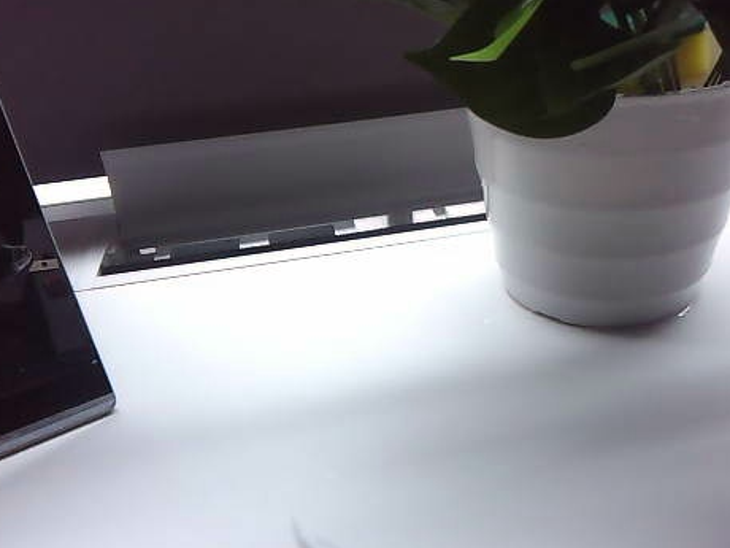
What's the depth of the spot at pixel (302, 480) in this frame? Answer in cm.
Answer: Looks like 30.6 centimetres.
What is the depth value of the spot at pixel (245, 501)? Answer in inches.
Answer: I'd say 11.8 inches.
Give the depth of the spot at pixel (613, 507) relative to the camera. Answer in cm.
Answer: About 27.2 centimetres from the camera.
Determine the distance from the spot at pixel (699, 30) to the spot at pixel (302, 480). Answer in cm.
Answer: Estimated: 23.0 centimetres.
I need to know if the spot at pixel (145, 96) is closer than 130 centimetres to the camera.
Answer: Yes
